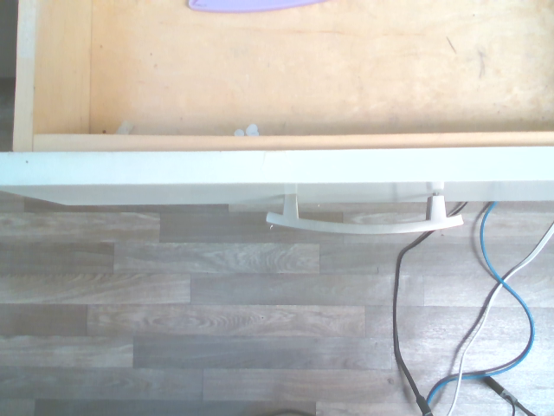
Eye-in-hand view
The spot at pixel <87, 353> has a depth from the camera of 110.3 centimeters.
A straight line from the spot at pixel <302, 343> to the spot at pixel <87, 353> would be 44.7 centimeters long.
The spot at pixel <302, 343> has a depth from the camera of 108.8 centimeters.
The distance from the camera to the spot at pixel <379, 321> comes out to 108.6 centimeters.
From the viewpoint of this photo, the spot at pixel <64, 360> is 110.4 centimeters away.
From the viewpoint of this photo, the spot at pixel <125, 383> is 109.6 centimeters away.
